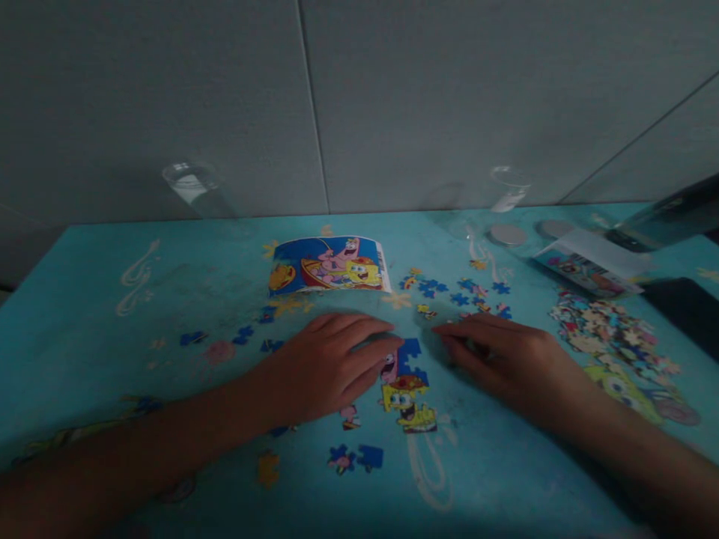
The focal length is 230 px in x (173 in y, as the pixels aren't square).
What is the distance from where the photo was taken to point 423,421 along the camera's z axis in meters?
0.209

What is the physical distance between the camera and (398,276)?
0.303 metres

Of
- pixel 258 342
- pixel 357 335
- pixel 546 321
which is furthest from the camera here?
pixel 546 321

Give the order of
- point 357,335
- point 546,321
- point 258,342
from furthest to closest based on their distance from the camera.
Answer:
point 546,321 > point 258,342 > point 357,335

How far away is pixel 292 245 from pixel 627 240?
0.500 m

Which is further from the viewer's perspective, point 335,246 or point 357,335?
point 335,246

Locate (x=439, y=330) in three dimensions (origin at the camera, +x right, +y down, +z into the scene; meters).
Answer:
(0.081, 0.082, 0.234)

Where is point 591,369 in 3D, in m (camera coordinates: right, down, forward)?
(0.246, 0.141, 0.241)

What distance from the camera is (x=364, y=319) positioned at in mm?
230

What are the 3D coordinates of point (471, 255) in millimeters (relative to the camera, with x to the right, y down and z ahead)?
(159, -27, 329)

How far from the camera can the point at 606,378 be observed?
0.236 meters

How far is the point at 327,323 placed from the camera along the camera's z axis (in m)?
0.229

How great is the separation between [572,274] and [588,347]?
11.1cm

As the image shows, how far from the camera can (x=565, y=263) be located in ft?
0.907

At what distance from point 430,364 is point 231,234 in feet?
1.117

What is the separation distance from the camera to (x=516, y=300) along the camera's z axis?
0.287m

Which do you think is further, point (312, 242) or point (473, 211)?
point (473, 211)

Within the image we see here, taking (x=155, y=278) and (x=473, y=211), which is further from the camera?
(x=473, y=211)

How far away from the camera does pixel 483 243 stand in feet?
1.125

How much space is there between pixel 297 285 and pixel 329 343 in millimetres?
101

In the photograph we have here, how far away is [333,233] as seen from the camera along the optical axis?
13.52 inches

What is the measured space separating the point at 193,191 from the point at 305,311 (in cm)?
22.5

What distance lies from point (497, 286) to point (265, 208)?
13.67 inches
